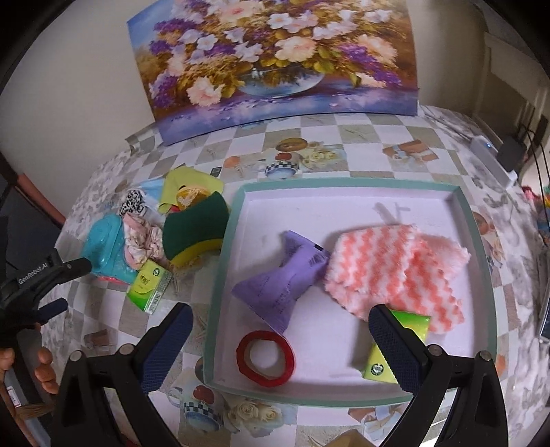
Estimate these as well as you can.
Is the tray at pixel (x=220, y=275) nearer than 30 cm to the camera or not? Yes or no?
Yes.
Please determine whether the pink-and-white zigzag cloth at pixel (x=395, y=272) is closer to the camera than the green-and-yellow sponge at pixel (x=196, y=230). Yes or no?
Yes.
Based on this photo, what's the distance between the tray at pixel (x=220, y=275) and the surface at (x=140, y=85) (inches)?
About 23.7 in.
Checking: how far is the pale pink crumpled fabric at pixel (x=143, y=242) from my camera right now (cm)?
23.5 cm or so.
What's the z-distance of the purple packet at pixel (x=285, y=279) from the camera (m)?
0.177 m or so.
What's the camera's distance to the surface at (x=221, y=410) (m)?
I'd estimate 0.165 m.
